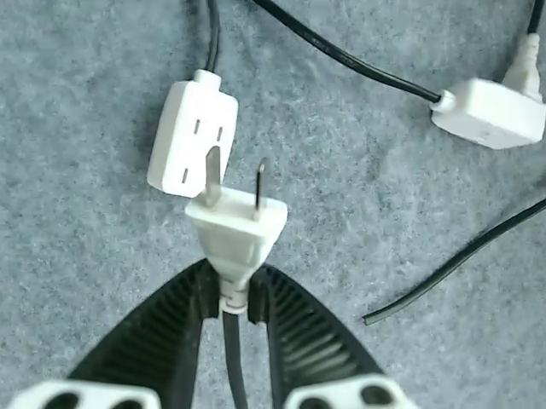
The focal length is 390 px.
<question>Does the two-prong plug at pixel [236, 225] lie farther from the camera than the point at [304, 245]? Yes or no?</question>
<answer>no</answer>
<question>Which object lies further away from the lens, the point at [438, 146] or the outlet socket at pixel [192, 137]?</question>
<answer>point at [438, 146]</answer>
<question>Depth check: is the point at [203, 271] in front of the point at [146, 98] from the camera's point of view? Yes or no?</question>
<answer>yes</answer>
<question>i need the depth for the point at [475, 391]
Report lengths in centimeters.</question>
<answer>27.5</answer>
